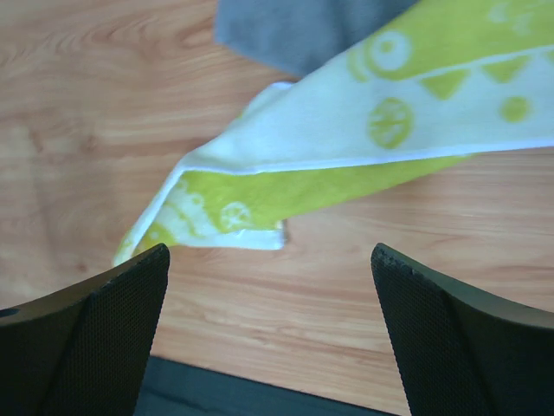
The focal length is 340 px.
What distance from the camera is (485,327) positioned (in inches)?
2.78

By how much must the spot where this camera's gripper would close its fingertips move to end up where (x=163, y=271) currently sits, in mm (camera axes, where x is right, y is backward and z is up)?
(-45, 9, -7)

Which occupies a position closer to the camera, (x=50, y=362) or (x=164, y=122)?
(x=50, y=362)

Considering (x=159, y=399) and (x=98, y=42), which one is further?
(x=159, y=399)

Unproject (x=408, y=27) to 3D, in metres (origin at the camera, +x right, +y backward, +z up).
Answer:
(0.082, -0.203, 0.109)

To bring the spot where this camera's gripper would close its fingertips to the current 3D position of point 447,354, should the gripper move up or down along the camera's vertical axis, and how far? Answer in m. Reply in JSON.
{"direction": "down", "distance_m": 0.018}

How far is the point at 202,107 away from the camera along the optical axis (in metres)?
0.304

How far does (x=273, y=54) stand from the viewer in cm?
26.3

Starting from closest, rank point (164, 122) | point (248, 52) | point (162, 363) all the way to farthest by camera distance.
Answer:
point (248, 52), point (164, 122), point (162, 363)

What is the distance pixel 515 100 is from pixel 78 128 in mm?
400

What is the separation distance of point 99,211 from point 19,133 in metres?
0.146

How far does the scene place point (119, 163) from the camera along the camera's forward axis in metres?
0.360

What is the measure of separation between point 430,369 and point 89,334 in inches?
3.69

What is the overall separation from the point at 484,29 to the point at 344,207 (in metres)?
0.150

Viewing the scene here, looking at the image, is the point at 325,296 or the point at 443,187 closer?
the point at 443,187

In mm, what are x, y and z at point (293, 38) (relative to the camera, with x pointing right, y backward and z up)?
(16, -253, 127)

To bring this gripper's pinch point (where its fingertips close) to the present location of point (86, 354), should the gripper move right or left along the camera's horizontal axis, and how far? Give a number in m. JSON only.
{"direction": "left", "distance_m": 0.046}

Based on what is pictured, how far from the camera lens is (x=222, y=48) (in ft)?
0.924

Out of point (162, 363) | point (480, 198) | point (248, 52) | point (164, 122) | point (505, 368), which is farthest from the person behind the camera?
point (162, 363)

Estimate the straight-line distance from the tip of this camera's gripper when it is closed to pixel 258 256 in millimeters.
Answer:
181

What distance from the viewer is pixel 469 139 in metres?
0.213

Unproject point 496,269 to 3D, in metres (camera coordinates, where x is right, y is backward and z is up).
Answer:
(0.169, -0.251, -0.047)

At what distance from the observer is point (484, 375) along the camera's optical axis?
7.1 centimetres

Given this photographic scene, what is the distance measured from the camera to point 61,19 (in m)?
0.335

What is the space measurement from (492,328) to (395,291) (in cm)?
5.4

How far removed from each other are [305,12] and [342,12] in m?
0.028

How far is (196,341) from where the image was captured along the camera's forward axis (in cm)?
39.5
